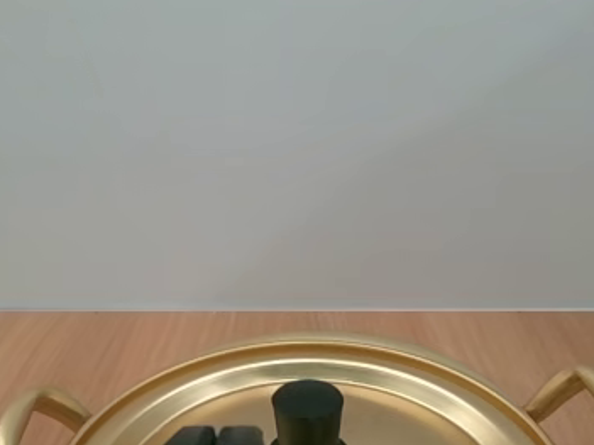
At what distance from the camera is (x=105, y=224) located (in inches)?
16.81

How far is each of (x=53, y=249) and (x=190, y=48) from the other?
0.539 feet

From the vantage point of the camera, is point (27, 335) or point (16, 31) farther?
point (27, 335)

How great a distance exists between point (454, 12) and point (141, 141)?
19.3cm

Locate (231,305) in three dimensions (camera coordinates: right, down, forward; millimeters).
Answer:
(-45, 57, 449)

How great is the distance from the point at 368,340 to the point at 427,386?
36 millimetres

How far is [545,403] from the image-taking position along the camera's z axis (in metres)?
0.239

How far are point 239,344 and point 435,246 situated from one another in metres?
0.185

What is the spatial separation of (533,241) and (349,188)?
0.404ft

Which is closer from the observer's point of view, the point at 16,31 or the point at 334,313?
the point at 16,31

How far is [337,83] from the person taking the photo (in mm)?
384

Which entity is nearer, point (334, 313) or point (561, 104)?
point (561, 104)

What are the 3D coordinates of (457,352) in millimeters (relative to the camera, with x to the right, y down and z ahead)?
(98, 80, 396)

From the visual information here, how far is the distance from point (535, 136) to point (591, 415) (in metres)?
0.161

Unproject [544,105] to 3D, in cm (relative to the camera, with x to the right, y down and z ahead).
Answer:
(14.1, -6.6, 38.5)

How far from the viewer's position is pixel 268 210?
419mm

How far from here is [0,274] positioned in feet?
1.463

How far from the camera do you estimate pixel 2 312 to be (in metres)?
0.456

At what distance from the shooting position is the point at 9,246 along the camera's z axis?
1.430ft

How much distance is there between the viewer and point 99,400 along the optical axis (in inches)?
14.27

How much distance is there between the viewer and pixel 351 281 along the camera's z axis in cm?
43.7
